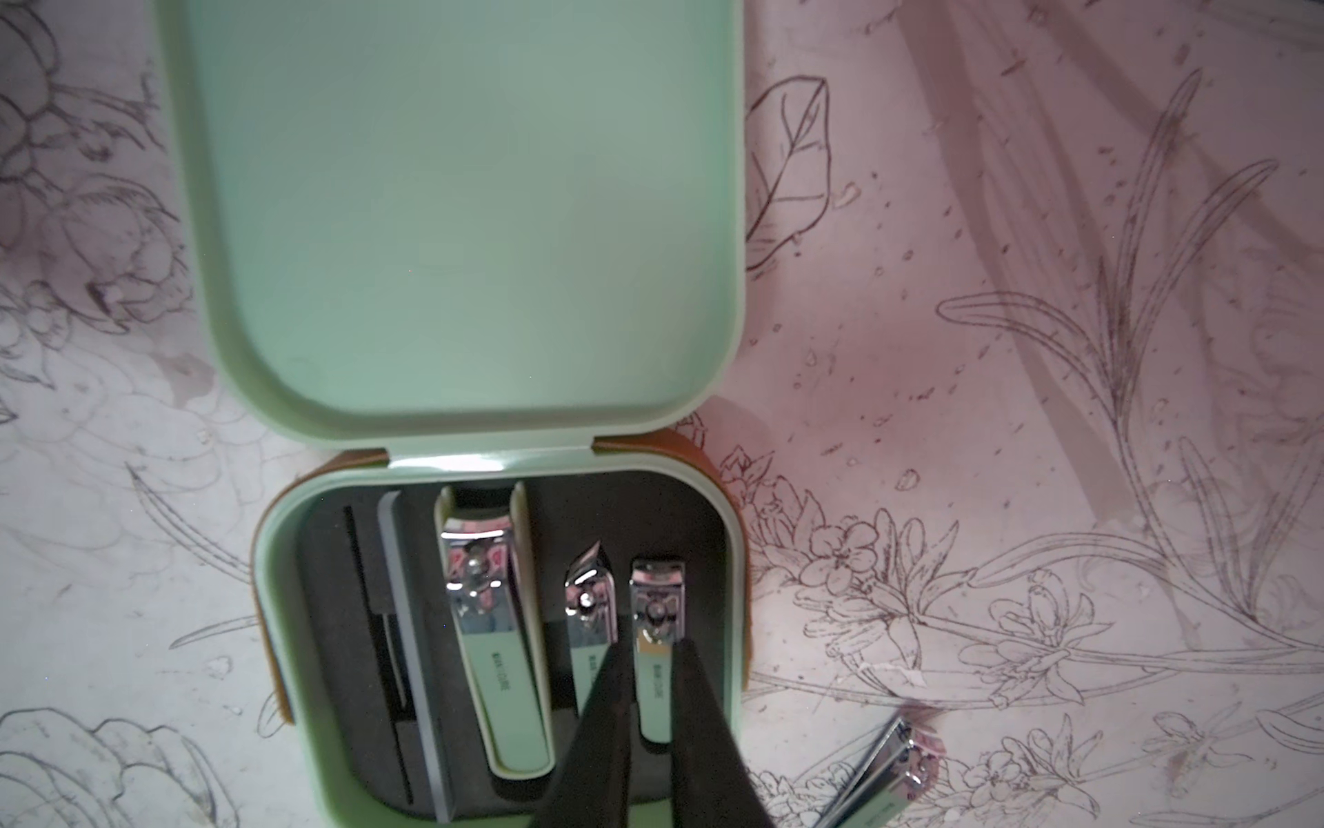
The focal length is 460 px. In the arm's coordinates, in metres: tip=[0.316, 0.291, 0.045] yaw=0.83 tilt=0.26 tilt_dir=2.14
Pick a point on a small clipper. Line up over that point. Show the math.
Small clipper: pixel (658, 596)
Going straight down, the gripper lands at: (650, 613)
Error right in the image: about 0.002 m
Error up in the image: about 0.004 m
Image right, in the arm's axes = (cos(yaw), sin(yaw)) = (cos(0.83), sin(0.83)) = (0.675, 0.738)
Image up, in the arm's axes = (-sin(yaw), cos(yaw)) = (-0.738, 0.675)
Move = error right * image right + error up * image up = 0.002 * (0.675, 0.738) + 0.004 * (-0.738, 0.675) = (-0.002, 0.004) m
Goal = tip + move = (0.316, 0.291) + (-0.002, 0.004) = (0.314, 0.295) m
Length of the move = sqrt((-0.002)^2 + 0.004^2) = 0.004 m
Already lined up (within 0.02 m)? 0.004 < 0.02, so yes
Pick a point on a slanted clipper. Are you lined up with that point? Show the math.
Slanted clipper: pixel (592, 608)
Going straight down, the gripper lands at: (650, 613)
Error right in the image: about -0.014 m
Error up in the image: about 0.001 m
Image right, in the arm's axes = (cos(yaw), sin(yaw)) = (cos(0.83), sin(0.83)) = (0.675, 0.738)
Image up, in the arm's axes = (-sin(yaw), cos(yaw)) = (-0.738, 0.675)
Move = error right * image right + error up * image up = -0.014 * (0.675, 0.738) + 0.001 * (-0.738, 0.675) = (-0.010, -0.010) m
Goal = tip + move = (0.316, 0.291) + (-0.010, -0.010) = (0.306, 0.281) m
Length of the move = sqrt((-0.010)^2 + (-0.010)^2) = 0.014 m
Lined up (within 0.02 m)? 0.014 < 0.02, so yes
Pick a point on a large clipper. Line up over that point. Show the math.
Large clipper: pixel (495, 646)
Going straight down, the gripper lands at: (650, 613)
Error right in the image: about -0.036 m
Error up in the image: about -0.005 m
Image right, in the arm's axes = (cos(yaw), sin(yaw)) = (cos(0.83), sin(0.83)) = (0.675, 0.738)
Image up, in the arm's axes = (-sin(yaw), cos(yaw)) = (-0.738, 0.675)
Move = error right * image right + error up * image up = -0.036 * (0.675, 0.738) + (-0.005) * (-0.738, 0.675) = (-0.021, -0.030) m
Goal = tip + move = (0.316, 0.291) + (-0.021, -0.030) = (0.295, 0.261) m
Length of the move = sqrt((-0.021)^2 + (-0.030)^2) = 0.037 m
Already lined up (within 0.02 m)? 0.037 >= 0.02, so no
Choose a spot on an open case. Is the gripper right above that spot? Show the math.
Open case: pixel (275, 631)
Going straight down, the gripper lands at: (650, 613)
Error right in the image: about -0.084 m
Error up in the image: about 0.002 m
Image right, in the arm's axes = (cos(yaw), sin(yaw)) = (cos(0.83), sin(0.83)) = (0.675, 0.738)
Image up, in the arm's axes = (-sin(yaw), cos(yaw)) = (-0.738, 0.675)
Move = error right * image right + error up * image up = -0.084 * (0.675, 0.738) + 0.002 * (-0.738, 0.675) = (-0.058, -0.061) m
Goal = tip + move = (0.316, 0.291) + (-0.058, -0.061) = (0.258, 0.230) m
Length of the move = sqrt((-0.058)^2 + (-0.061)^2) = 0.084 m
Lined up (within 0.02 m)? 0.084 >= 0.02, so no
